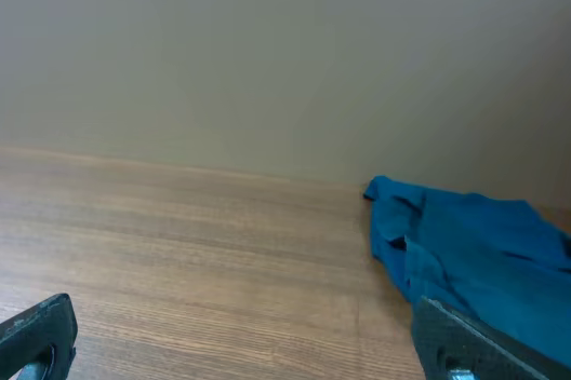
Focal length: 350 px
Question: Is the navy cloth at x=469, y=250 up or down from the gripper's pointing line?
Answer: Down.

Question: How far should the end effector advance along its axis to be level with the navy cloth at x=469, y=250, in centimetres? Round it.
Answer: ~26 centimetres.

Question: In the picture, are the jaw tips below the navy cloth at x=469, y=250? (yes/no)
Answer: Yes.

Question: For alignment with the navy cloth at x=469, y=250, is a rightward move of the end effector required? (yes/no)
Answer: Yes.

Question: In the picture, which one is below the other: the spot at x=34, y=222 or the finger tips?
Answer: The finger tips.

